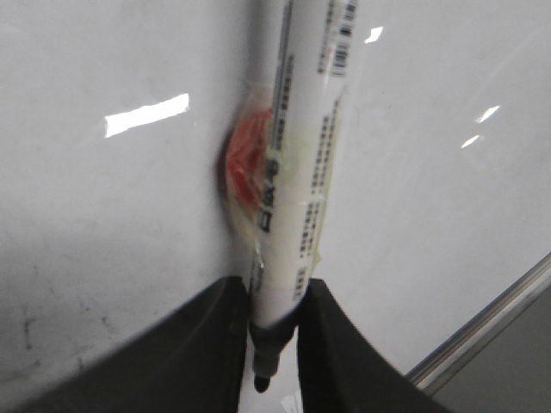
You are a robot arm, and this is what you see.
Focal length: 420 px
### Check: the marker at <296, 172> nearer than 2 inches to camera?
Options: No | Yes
No

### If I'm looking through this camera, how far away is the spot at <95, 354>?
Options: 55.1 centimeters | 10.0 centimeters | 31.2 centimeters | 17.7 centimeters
10.0 centimeters

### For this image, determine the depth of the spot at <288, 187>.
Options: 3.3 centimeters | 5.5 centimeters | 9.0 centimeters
9.0 centimeters

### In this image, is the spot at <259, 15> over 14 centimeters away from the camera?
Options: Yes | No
No

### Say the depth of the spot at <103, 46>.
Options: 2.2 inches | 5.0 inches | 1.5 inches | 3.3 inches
3.3 inches

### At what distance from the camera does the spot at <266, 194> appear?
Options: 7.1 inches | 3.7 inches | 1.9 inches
3.7 inches

